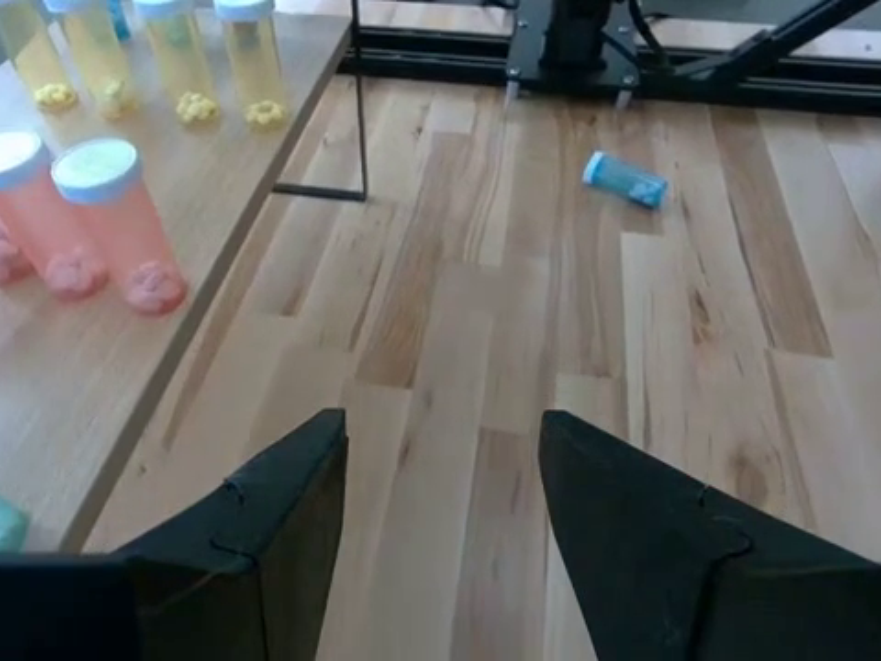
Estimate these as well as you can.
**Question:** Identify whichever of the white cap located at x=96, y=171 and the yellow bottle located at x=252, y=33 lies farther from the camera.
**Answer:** The yellow bottle

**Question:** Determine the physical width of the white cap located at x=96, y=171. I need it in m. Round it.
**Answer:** 0.03 m

